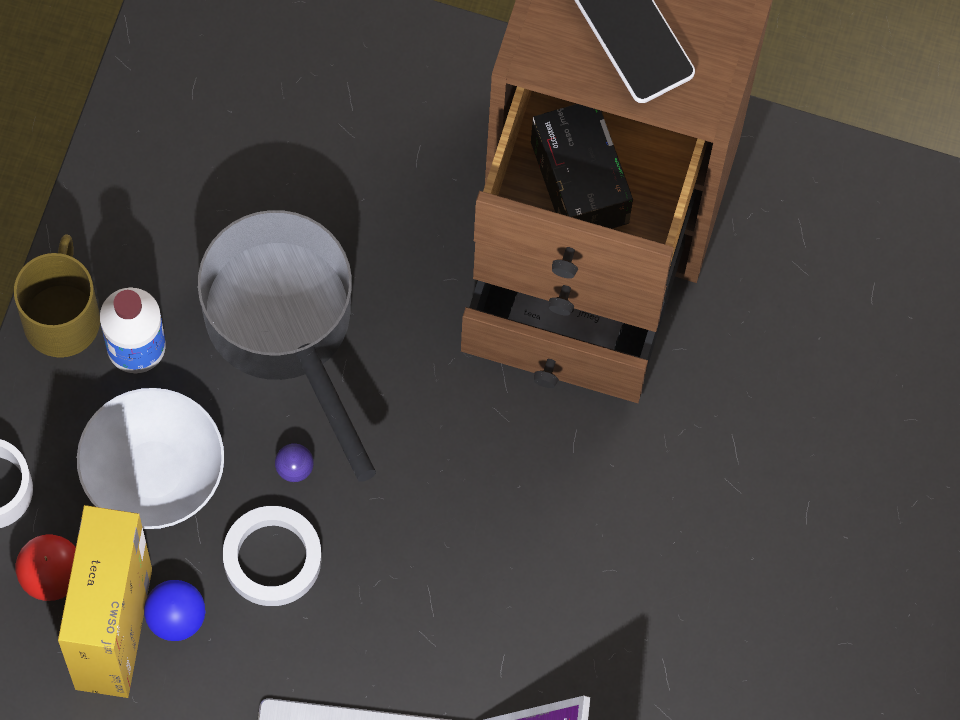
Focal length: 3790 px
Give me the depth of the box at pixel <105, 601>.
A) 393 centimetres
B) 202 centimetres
A
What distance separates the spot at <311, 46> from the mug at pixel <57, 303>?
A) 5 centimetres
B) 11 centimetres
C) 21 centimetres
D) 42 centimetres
D
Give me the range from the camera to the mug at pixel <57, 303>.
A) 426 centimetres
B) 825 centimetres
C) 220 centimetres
A
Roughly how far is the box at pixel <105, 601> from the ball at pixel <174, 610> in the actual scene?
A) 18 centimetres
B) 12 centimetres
A
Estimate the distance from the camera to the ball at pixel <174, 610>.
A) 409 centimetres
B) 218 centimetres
A
